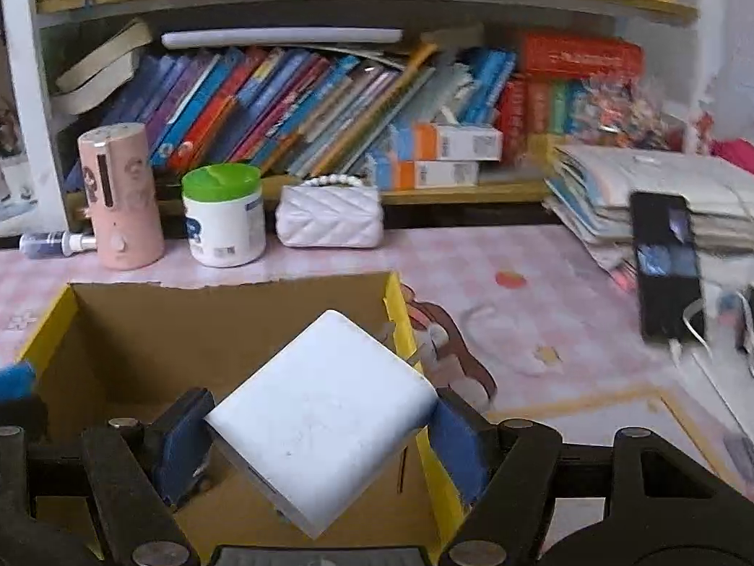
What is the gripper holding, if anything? A white, box-shaped object.
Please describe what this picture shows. A robotic or hand-held gripper is positioned over an open cardboard box on a cluttered desk, with a shelf of books and assorted items behind it.
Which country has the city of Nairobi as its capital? Kenya.
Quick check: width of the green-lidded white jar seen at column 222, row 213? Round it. 9cm.
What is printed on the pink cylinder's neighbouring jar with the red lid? The jar's lid is green, not red.
